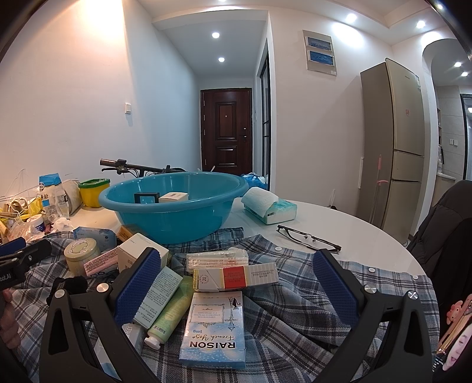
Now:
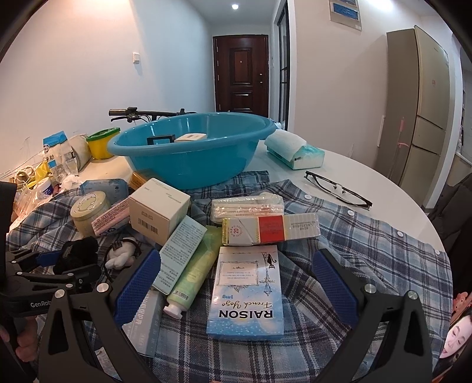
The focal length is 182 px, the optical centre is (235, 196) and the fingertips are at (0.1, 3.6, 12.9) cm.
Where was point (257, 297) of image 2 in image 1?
[222, 332]
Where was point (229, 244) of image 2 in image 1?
[200, 290]
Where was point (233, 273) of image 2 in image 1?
[202, 313]
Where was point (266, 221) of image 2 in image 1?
[230, 271]
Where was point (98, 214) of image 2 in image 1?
[89, 258]
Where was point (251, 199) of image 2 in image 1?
[221, 253]
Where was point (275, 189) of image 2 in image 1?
[247, 244]
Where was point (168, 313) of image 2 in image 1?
[148, 344]
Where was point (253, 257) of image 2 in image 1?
[220, 300]
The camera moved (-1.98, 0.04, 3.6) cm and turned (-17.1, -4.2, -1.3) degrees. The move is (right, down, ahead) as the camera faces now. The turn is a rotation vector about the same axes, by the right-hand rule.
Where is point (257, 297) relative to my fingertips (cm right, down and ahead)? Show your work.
Same point in image 1: (222, 332)
Lens distortion: too large to triangulate
Depth ≈ 12.3 cm
Right of the camera ≈ 1.7 cm
Down from the camera ≈ 7.7 cm
From the fingertips = (right, down, depth) - fingertips = (1.7, 7.7, 12.3) - (0.1, 3.6, 12.9) = (1.6, 4.1, -0.6) cm
If I closed now, would that point be between the fingertips? no
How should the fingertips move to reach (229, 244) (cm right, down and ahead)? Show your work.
Same point in image 1: (200, 290)
Lens distortion: too large to triangulate
Depth ≈ 15.2 cm
Right of the camera = (x - centre x) * depth / focal length = (229 - 235) * 15.2 / 182 = -0.5 cm
Down from the camera = (y - centre y) * depth / focal length = (244 - 196) * 15.2 / 182 = 4.0 cm
From the fingertips = (right, down, depth) - fingertips = (-0.5, 4.0, 15.2) - (0.1, 3.6, 12.9) = (-0.6, 0.4, 2.3) cm
If I closed now, would that point be between the fingertips? no
